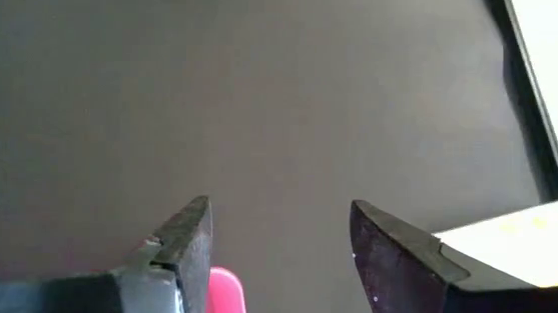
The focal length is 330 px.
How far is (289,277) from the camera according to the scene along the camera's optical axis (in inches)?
10.92

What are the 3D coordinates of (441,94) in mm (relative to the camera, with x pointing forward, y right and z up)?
(397, 194, 74)

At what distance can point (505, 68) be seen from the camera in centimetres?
45.0

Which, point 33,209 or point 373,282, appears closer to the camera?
point 373,282

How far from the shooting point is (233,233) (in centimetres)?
27.2

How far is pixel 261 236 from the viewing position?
27.9cm

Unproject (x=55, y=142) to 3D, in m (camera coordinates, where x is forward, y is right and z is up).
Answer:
(0.244, -0.173, 0.011)

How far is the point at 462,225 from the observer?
0.356 meters

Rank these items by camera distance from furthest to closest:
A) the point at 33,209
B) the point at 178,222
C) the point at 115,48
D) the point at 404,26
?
the point at 404,26, the point at 115,48, the point at 33,209, the point at 178,222

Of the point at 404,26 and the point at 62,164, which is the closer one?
the point at 62,164

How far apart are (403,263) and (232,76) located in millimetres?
269

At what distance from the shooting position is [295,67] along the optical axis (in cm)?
33.6

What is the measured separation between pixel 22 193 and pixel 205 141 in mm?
141

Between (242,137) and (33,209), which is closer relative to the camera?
(33,209)

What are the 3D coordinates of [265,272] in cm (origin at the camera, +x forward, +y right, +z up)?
(27.2, -1.1, -9.8)

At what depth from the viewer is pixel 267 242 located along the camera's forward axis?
279mm

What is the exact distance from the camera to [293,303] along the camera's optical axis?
0.895 ft

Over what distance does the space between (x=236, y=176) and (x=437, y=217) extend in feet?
0.717

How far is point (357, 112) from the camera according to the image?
13.69 inches

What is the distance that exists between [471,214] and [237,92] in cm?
28.6

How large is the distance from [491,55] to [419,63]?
0.425 feet

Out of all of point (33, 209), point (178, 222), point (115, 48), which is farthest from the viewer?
point (115, 48)

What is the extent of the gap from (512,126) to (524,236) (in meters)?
0.174
